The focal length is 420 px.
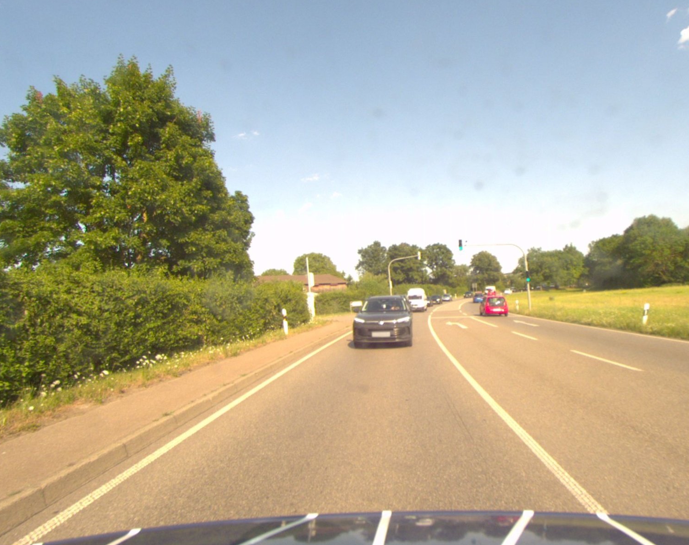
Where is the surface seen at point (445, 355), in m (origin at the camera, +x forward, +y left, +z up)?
(11.37, -2.91, -2.33)

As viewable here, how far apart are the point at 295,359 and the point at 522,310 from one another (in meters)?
24.8

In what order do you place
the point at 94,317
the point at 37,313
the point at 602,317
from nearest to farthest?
the point at 37,313, the point at 94,317, the point at 602,317

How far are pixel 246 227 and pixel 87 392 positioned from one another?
1908cm

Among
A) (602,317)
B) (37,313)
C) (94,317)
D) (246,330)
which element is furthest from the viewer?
(602,317)

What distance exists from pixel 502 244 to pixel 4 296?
101 feet

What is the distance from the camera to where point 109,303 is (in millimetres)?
8703

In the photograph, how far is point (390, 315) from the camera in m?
13.5

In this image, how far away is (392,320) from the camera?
1292 centimetres

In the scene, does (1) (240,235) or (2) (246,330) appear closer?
(2) (246,330)

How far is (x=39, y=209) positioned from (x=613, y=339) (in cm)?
1918

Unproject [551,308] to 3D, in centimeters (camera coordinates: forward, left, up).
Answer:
(2858, -1501, -258)

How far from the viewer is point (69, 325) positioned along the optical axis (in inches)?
306

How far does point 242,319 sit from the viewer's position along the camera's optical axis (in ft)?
48.7

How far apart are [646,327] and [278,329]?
14803 millimetres

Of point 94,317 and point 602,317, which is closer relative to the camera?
point 94,317

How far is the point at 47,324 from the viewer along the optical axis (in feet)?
24.6

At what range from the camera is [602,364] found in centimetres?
860

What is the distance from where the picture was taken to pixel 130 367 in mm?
9536

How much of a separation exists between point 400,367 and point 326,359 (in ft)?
8.13

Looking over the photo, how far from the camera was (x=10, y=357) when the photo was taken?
21.9 ft

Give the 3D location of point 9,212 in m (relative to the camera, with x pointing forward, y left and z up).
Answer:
(17.18, 12.25, 2.13)

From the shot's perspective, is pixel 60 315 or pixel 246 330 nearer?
pixel 60 315
